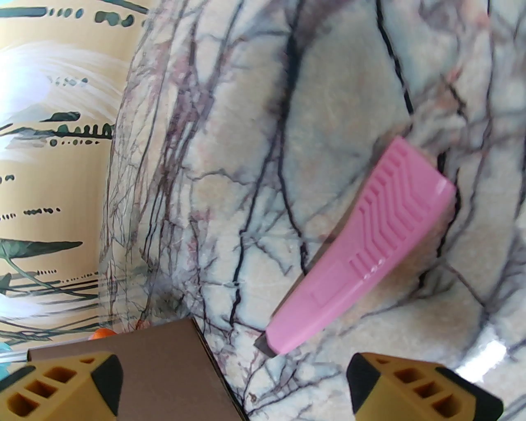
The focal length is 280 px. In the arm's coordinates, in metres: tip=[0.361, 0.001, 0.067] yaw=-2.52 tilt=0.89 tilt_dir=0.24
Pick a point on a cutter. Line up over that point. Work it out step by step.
Cutter: pixel (361, 254)
Going straight down, the gripper lands at: (330, 296)
Gap right in the image: about 0.012 m
Gap up in the image: about 0.024 m
Image right, in the arm's axes = (cos(yaw), sin(yaw)) = (cos(-2.52), sin(-2.52)) = (-0.813, -0.582)
Image up, in the arm's axes = (-sin(yaw), cos(yaw)) = (0.582, -0.813)
Move = gap right * image right + gap up * image up = 0.012 * (-0.813, -0.582) + 0.024 * (0.582, -0.813) = (0.004, -0.026) m
Target = tip + move = (0.361, 0.001) + (0.004, -0.026) = (0.365, -0.025) m
Length of the move = sqrt(0.004^2 + (-0.026)^2) = 0.026 m
Lined up already (within 0.02 m)? 0.026 >= 0.02, so no
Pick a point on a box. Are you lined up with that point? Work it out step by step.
Box: pixel (164, 370)
Going straight down, the gripper lands at: (330, 296)
Gap right in the image: about -0.116 m
Gap up in the image: about -0.107 m
Image right, in the arm's axes = (cos(yaw), sin(yaw)) = (cos(-2.52), sin(-2.52)) = (-0.813, -0.582)
Image up, in the arm's axes = (-sin(yaw), cos(yaw)) = (0.582, -0.813)
Move = gap right * image right + gap up * image up = -0.116 * (-0.813, -0.582) + (-0.107) * (0.582, -0.813) = (0.032, 0.155) m
Target = tip + move = (0.361, 0.001) + (0.032, 0.155) = (0.393, 0.156) m
Length of the move = sqrt(0.032^2 + 0.155^2) = 0.158 m
Lined up (within 0.02 m)? 0.158 >= 0.02, so no
